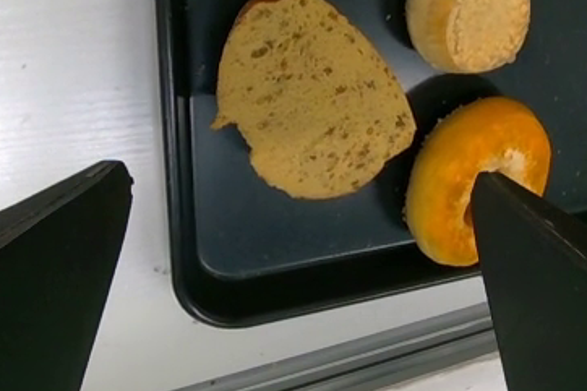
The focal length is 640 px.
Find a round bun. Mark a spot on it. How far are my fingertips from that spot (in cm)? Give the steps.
Where the fingertips would meet: pixel (296, 179), depth ≈ 14.9 cm
Round bun: pixel (493, 135), depth ≈ 33.2 cm
Ahead = object depth − fingertip depth = 33.2 − 14.9 = 18.3 cm
Right of the fingertips ≈ 9.5 cm
Down from the fingertips ≈ -0.2 cm
Distance = √(ahead² + right² + down²) = √(18.3² + 9.5² + (-0.2)²) = 20.6 cm
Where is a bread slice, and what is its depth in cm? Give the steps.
Position in the image: (317, 106)
Edges: (252, 149), (365, 39)
Span in pixels = √((365 − 252)² + (149 − 39)²) = 158 px
Actual span ≈ 7.3 cm
Depth = focal length × actual span / span in pixels = 640 × 7.3 / 158 = 29.6 cm
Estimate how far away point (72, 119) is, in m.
0.28
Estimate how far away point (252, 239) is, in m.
0.34
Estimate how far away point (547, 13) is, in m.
0.36
